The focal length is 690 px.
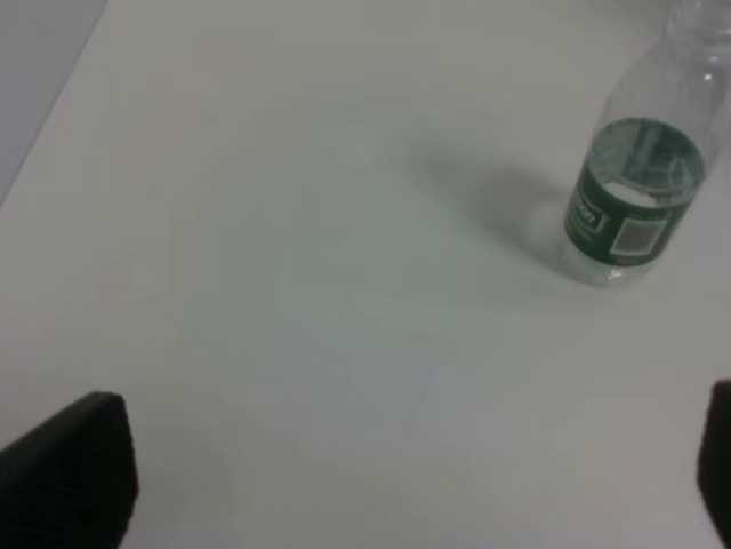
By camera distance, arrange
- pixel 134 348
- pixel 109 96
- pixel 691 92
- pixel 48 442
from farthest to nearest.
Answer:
pixel 109 96, pixel 134 348, pixel 691 92, pixel 48 442

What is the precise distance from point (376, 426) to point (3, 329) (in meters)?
0.237

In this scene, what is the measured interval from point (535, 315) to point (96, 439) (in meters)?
0.345

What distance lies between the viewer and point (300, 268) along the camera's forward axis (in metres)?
0.452

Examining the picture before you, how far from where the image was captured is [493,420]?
1.266ft

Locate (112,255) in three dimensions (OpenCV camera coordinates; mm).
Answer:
(-172, -15, 462)

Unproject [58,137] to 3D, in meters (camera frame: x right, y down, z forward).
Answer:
(-0.237, -0.106, 0.529)

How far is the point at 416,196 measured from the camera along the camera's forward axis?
0.487 meters

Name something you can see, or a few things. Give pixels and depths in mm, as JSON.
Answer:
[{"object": "bottle", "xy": [645, 172], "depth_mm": 352}]

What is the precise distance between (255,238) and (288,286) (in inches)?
1.87

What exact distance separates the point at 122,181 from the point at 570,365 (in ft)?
1.092

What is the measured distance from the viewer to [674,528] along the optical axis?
13.74 inches

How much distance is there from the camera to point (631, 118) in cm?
34.3

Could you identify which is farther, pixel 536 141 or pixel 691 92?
pixel 536 141

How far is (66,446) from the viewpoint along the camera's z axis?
0.106 meters

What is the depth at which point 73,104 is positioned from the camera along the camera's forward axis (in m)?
0.551

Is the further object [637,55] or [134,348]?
[637,55]

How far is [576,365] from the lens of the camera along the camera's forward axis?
0.405m
